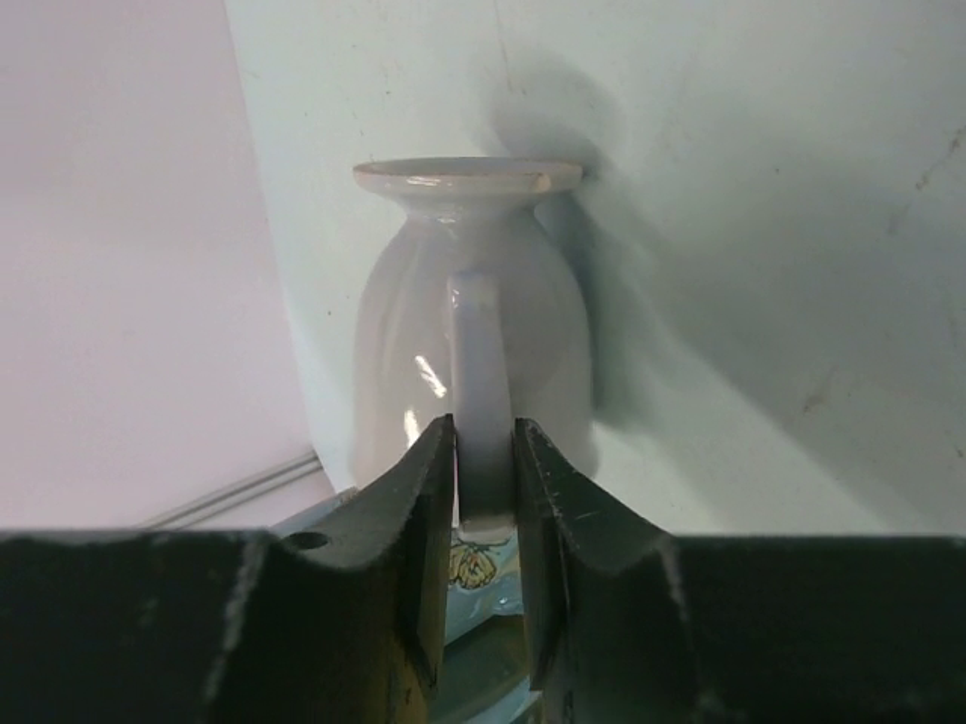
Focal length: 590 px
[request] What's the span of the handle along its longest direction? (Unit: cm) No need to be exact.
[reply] Approximately 6 centimeters
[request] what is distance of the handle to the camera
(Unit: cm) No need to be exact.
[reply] Approximately 14 centimeters
